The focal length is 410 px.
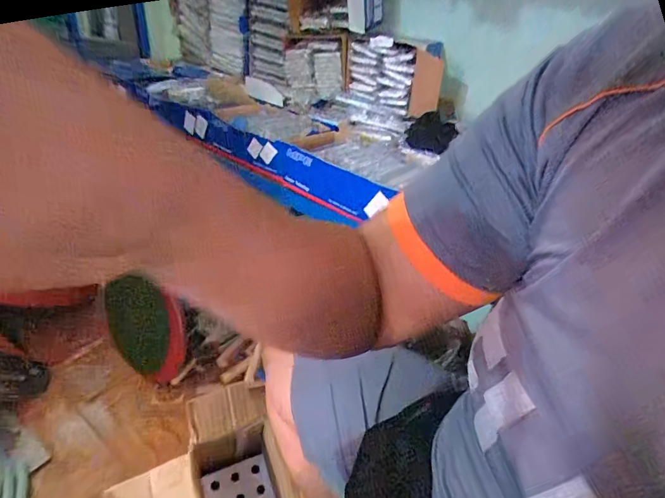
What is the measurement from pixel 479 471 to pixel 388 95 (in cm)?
80.8

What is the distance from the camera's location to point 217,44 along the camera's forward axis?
1068mm

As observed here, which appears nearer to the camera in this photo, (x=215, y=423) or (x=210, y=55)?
(x=215, y=423)

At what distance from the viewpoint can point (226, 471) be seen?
13.06 inches

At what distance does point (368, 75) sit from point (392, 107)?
0.091 meters

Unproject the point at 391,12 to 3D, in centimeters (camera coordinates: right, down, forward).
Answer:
(14.6, -58.3, 99.8)

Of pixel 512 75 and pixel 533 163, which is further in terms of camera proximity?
pixel 512 75

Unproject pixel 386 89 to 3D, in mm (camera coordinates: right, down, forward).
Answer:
(123, -361, 916)

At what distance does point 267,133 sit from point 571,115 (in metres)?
0.615

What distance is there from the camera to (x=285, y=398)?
61.2 centimetres

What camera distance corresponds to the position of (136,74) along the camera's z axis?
93.9cm

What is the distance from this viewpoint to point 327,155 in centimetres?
70.1

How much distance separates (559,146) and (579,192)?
28 millimetres

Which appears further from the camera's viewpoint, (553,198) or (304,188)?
(304,188)

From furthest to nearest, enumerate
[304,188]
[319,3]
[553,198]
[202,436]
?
1. [319,3]
2. [304,188]
3. [202,436]
4. [553,198]

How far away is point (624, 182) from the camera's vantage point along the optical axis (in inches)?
7.72

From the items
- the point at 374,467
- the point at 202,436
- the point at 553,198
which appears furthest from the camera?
the point at 374,467

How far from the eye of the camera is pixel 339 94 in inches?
36.96

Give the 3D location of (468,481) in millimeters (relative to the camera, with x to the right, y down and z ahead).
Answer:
(99, 169, 295)

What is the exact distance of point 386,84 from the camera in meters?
0.914

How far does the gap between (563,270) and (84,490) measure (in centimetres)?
115.4

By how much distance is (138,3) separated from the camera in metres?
1.019

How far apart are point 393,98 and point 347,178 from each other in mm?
357
